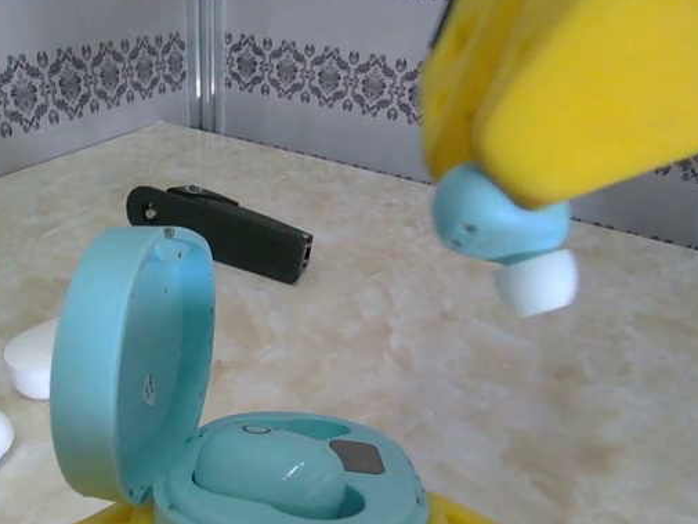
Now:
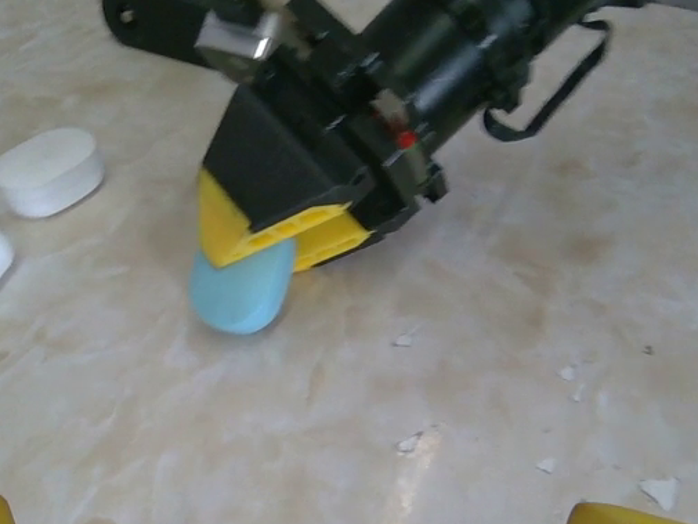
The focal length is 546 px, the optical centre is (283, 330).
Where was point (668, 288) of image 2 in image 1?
[688, 503]
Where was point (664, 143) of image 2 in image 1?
[650, 353]
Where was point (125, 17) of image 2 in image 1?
[149, 214]
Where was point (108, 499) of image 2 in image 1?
out of view
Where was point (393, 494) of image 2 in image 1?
out of view
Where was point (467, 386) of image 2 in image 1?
out of view
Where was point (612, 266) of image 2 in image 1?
[627, 476]
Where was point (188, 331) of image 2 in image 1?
out of view
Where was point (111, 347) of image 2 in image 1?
out of view
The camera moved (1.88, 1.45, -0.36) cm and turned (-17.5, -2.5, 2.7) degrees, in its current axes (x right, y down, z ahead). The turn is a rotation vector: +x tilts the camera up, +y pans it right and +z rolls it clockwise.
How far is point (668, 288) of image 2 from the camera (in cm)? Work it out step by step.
In image 1: (688, 503)
Lens distortion: small
Without the rotation = (688, 503) rotated by (17.5, 2.5, -2.7) degrees = (711, 314)
Parallax in x = 711 - 668 = 43 px
Pixels from centre = 711 - 283 = 428 px
Depth = (focal length × move right - pixels from centre × move ahead) / parallax = (546 × 1.88 - 428 × (-0.36)) / 43 = (1026.48 - (-154.08)) / 43 = 1180.56 / 43 = 27.5 cm
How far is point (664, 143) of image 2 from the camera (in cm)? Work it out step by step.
In image 1: (650, 353)
Lens distortion: small
Without the rotation = (650, 353) rotated by (17.5, 2.5, -2.7) degrees = (698, 161)
Parallax in x = 698 - 664 = 34 px
Pixels from centre = 698 - 283 = 415 px
Depth = (focal length × move right - pixels from centre × move ahead) / parallax = (546 × 1.88 - 415 × (-0.36)) / 34 = (1026.48 - (-149.4)) / 34 = 1175.88 / 34 = 34.6 cm
